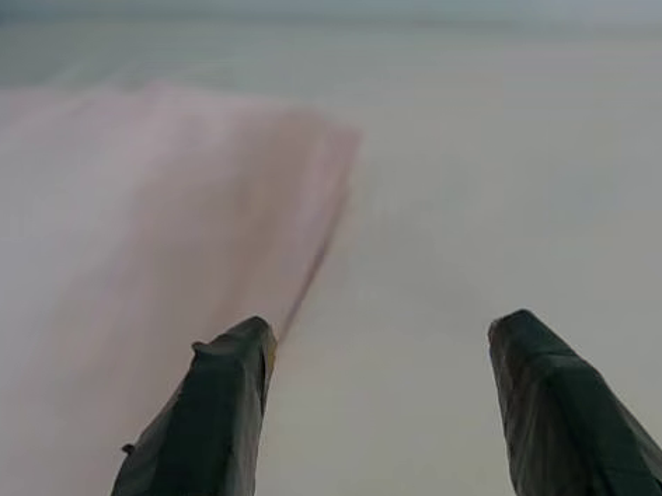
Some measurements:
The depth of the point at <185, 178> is 47cm.
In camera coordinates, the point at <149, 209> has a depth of 44cm.
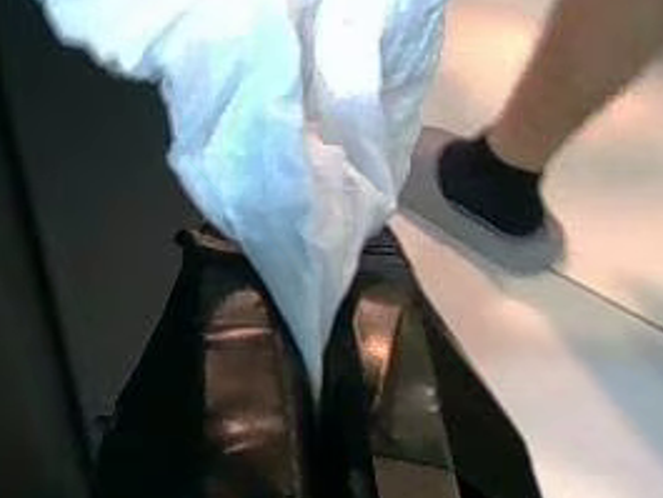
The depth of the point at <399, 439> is 7cm.
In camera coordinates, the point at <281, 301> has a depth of 8cm.
